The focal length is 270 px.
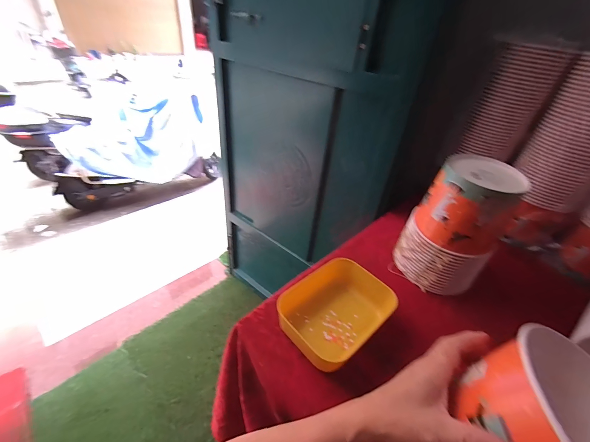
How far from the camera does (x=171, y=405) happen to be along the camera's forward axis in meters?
1.031

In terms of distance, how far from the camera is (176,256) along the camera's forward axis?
2059 millimetres

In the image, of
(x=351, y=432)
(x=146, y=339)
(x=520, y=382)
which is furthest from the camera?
(x=146, y=339)

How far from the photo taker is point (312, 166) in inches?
34.43

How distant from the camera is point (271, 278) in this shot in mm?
1277

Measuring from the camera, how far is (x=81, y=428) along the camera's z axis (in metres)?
0.941

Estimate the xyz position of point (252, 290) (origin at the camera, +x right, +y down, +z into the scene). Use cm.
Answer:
(-23.0, 37.6, 147.3)

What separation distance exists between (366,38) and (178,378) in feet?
4.355

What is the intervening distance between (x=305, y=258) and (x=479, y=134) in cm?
68.5

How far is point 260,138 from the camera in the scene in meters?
0.984

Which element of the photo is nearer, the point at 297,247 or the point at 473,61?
the point at 473,61

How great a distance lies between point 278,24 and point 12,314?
1844 millimetres

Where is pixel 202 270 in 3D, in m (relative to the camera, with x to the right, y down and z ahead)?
(-0.544, 0.289, 1.593)

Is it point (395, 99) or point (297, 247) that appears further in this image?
point (297, 247)

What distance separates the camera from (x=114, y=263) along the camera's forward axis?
76.96 inches

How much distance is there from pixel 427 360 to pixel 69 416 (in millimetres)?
1288

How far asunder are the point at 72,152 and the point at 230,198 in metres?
1.885

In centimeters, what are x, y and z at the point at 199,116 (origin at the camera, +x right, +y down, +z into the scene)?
(-91.1, -99.7, 259.5)

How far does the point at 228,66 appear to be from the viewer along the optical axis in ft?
3.157

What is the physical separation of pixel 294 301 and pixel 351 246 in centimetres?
22.7

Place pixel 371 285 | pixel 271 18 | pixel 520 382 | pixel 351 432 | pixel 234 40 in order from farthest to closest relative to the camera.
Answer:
pixel 234 40
pixel 271 18
pixel 371 285
pixel 351 432
pixel 520 382

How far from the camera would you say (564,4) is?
2.170ft
